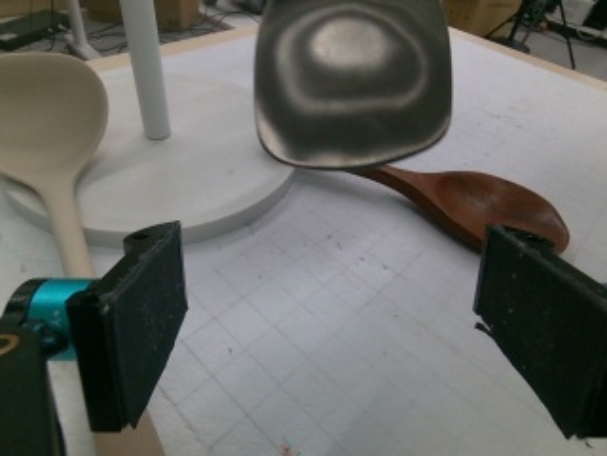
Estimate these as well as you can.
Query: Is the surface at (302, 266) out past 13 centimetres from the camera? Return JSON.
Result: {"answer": true}
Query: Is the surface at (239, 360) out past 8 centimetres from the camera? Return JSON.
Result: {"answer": true}
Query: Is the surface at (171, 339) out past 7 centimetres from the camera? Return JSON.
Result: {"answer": true}
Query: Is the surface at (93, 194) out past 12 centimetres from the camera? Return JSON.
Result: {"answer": true}
